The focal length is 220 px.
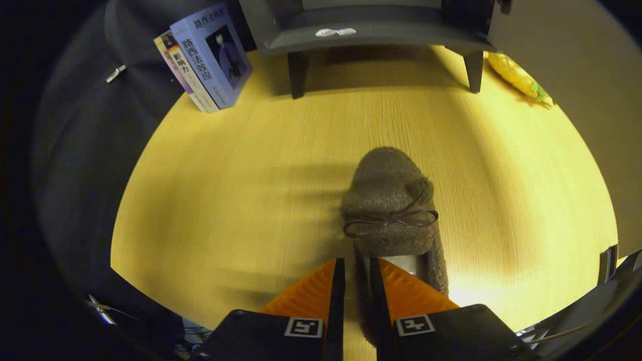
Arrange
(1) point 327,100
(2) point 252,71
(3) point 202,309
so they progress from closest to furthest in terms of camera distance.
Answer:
(3) point 202,309 < (1) point 327,100 < (2) point 252,71

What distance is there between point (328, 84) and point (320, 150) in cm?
17.4

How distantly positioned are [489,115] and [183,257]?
552mm

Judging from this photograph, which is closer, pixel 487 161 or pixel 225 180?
pixel 487 161

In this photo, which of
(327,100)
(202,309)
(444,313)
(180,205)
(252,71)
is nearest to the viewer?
(444,313)

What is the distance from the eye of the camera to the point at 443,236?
214 mm

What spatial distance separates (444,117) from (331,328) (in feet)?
1.13

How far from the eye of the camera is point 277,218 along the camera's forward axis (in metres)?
0.27

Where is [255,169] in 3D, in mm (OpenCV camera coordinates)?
(-95, -18, 309)

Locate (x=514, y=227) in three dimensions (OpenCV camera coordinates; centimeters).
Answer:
(23.7, 7.3, 19.3)

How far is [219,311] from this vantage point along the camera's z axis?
0.705 ft

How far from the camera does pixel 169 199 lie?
0.32 meters

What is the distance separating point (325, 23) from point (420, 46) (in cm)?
29.6

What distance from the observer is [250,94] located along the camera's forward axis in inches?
16.10

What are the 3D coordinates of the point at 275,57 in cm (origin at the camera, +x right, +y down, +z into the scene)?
(-13.3, -36.1, 48.2)

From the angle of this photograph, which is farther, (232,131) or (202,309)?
(232,131)

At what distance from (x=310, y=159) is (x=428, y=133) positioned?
0.575 feet

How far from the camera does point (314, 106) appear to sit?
35.1 centimetres

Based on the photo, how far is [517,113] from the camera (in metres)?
0.27

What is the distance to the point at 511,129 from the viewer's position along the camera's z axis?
0.849ft

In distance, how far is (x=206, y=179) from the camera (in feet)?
1.04

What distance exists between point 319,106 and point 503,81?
1.363ft

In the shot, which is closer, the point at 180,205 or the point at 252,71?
the point at 180,205
